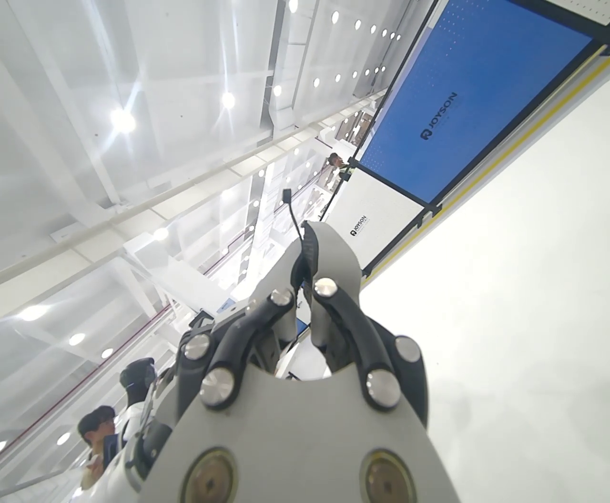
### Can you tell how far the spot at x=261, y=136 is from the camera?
about 994.1 centimetres

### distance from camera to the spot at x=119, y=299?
about 757.7 centimetres

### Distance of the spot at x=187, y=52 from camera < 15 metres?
yes

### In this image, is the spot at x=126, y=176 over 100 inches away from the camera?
yes

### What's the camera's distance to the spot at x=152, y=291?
about 821.4 centimetres

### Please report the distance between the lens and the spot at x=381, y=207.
about 263.4 centimetres

